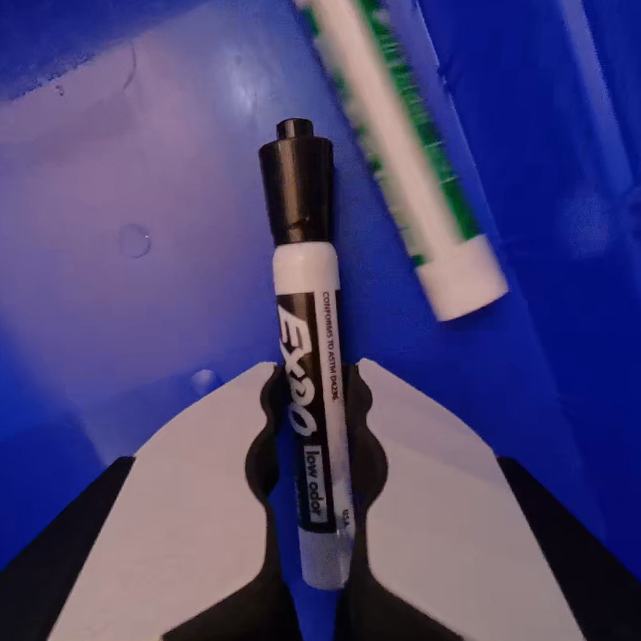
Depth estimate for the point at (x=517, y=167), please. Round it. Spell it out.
Twelve centimetres

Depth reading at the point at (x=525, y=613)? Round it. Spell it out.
Six centimetres

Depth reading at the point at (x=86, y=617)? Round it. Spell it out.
Six centimetres

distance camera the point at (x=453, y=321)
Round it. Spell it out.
Fourteen centimetres

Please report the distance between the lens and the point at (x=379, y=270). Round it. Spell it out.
Fourteen centimetres

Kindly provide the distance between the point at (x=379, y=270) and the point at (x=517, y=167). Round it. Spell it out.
Four centimetres

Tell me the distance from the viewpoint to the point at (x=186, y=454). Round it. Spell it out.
Nine centimetres

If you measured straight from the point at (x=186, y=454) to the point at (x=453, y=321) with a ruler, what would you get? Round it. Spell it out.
Eight centimetres

